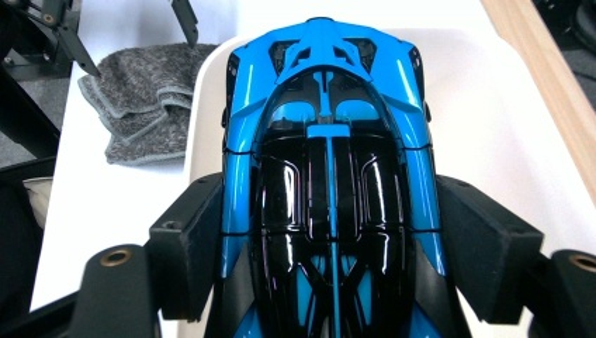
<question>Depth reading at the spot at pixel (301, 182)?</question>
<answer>7.4 cm</answer>
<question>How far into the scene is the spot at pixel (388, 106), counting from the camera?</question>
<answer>8.5 cm</answer>
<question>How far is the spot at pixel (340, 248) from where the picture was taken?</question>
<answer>6.8 cm</answer>
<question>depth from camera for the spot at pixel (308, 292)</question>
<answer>6.6 cm</answer>
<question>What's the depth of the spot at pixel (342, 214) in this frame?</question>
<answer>7.1 cm</answer>
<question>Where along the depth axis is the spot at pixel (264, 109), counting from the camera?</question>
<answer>8.3 cm</answer>
